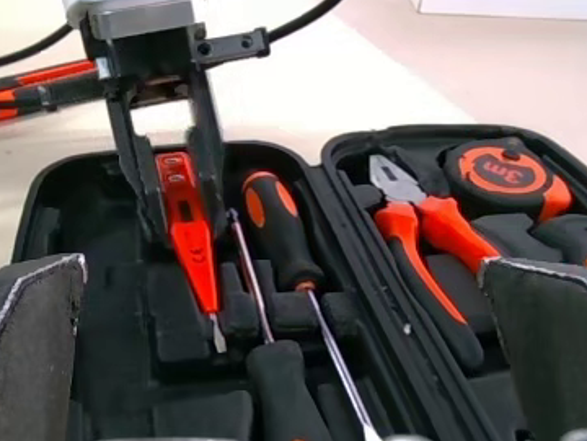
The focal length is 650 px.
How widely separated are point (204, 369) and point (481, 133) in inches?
9.14

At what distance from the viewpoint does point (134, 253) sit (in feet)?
0.980

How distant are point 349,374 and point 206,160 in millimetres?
113

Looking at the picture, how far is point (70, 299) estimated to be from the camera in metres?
0.095

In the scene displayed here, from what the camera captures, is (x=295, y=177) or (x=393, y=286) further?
(x=295, y=177)

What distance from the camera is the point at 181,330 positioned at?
0.244m

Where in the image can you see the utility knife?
[22,92]

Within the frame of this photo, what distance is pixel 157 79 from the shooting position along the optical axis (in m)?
0.274

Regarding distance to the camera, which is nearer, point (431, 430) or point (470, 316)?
point (431, 430)

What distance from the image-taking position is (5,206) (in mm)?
334

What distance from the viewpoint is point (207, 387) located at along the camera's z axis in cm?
23.9

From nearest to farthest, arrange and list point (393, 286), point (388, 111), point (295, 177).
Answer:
1. point (393, 286)
2. point (295, 177)
3. point (388, 111)

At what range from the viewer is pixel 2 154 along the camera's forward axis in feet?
1.238

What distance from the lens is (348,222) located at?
0.304m

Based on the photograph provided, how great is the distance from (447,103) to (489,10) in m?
0.219

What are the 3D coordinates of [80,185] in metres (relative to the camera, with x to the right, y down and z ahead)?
(-0.108, -0.018, 0.322)

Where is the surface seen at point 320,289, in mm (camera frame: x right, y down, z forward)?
(11, 30, 280)
